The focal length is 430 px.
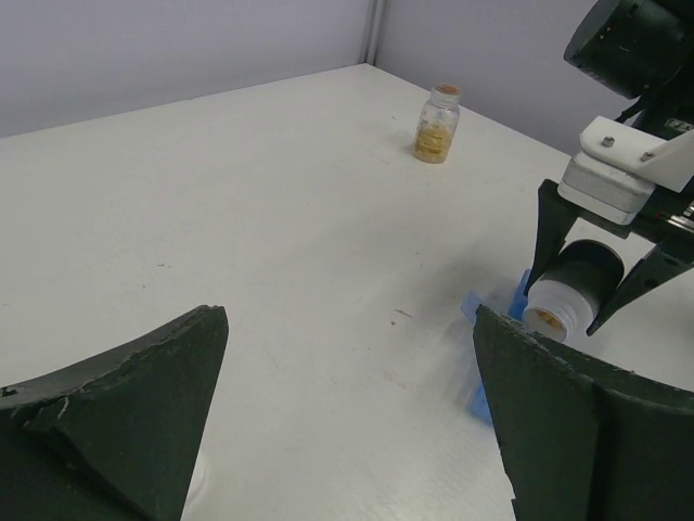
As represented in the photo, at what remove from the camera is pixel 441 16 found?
0.764 m

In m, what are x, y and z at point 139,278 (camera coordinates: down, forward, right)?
(0.012, 0.361, -0.177)

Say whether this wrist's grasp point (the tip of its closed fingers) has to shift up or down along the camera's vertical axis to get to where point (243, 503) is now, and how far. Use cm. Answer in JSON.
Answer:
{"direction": "down", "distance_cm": 12.1}

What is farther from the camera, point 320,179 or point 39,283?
point 320,179

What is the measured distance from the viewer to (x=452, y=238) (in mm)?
467

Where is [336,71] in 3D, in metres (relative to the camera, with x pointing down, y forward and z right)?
(-0.371, 0.813, -0.020)

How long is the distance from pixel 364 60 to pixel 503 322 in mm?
896

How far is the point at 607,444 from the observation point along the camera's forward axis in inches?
2.80

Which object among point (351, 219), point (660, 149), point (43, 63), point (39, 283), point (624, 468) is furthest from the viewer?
point (43, 63)

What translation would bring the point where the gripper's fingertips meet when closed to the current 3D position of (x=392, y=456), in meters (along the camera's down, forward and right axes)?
(0.108, 0.130, 0.029)

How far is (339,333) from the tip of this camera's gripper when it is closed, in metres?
0.203

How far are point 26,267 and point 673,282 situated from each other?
64.1cm

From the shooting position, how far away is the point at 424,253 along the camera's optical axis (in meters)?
0.439

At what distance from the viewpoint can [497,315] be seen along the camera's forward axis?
5.11 inches

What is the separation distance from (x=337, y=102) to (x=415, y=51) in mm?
246

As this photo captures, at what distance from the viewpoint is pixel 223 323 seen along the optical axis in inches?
5.89

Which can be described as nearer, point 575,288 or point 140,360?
point 140,360

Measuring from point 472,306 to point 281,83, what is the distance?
1.831 ft

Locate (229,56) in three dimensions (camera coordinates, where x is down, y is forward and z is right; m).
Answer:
(-0.329, 0.669, -0.187)

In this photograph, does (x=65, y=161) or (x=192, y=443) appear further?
(x=65, y=161)

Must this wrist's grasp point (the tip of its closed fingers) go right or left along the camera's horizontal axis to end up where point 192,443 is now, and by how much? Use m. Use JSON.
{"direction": "left", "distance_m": 0.044}

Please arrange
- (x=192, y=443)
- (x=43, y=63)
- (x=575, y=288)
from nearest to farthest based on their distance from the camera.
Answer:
(x=192, y=443) → (x=575, y=288) → (x=43, y=63)

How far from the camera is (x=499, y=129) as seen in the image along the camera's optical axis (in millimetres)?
713

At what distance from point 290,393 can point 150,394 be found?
217 millimetres

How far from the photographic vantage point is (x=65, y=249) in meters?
0.372

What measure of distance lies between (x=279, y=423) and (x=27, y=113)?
50.4cm

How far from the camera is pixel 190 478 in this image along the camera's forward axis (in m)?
0.120
